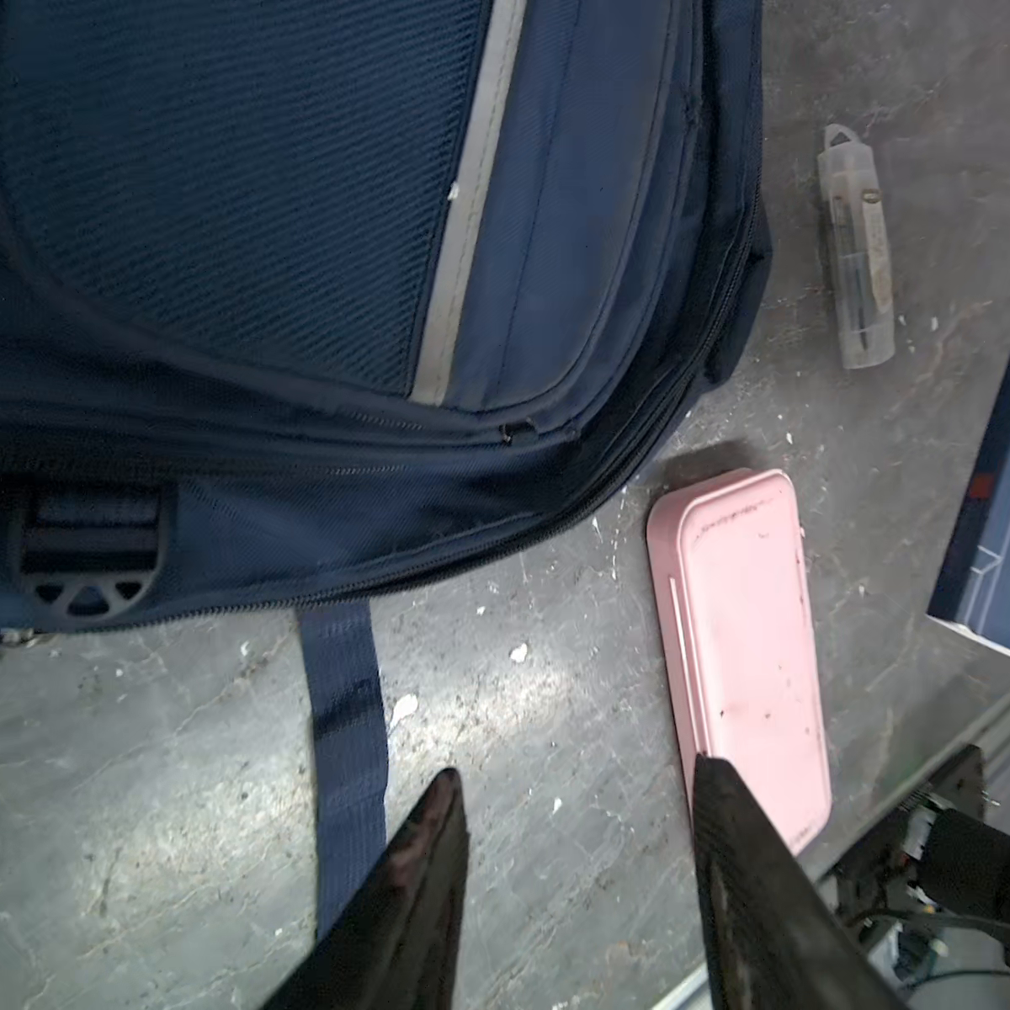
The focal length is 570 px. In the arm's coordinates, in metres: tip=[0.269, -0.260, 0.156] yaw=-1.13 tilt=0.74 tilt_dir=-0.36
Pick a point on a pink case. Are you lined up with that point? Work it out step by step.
Pink case: at (724, 528)
Spot straight below the gripper: (369, 636)
Offset right in the image ≈ 0.158 m
Offset up in the image ≈ 0.035 m
Image right, in the arm's axes = (cos(yaw), sin(yaw)) = (cos(-1.13), sin(-1.13)) = (0.427, -0.904)
Image up, in the arm's axes = (-sin(yaw), cos(yaw)) = (0.904, 0.427)
Move = offset right · image right + offset up · image up = 0.158 · (0.427, -0.904) + 0.035 · (0.904, 0.427) = (0.099, -0.128) m
Goal = tip + move = (0.269, -0.260) + (0.099, -0.128) = (0.368, -0.388) m
Length of the move = √(0.099² + (-0.128)²) = 0.162 m
Lined up (within 0.02 m)? 0.162 ≥ 0.02, so no
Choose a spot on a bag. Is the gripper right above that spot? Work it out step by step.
Bag: at (258, 303)
Spot straight below the gripper: (369, 636)
Offset right in the image ≈ -0.041 m
Offset up in the image ≈ 0.094 m
Image right, in the arm's axes = (cos(yaw), sin(yaw)) = (cos(-1.13), sin(-1.13)) = (0.427, -0.904)
Image up, in the arm's axes = (-sin(yaw), cos(yaw)) = (0.904, 0.427)
Move = offset right · image right + offset up · image up = -0.041 · (0.427, -0.904) + 0.094 · (0.904, 0.427) = (0.067, 0.077) m
Goal = tip + move = (0.269, -0.260) + (0.067, 0.077) = (0.336, -0.183) m
Length of the move = √(0.067² + 0.077²) = 0.102 m
Lined up (within 0.02 m)? 0.102 ≥ 0.02, so no
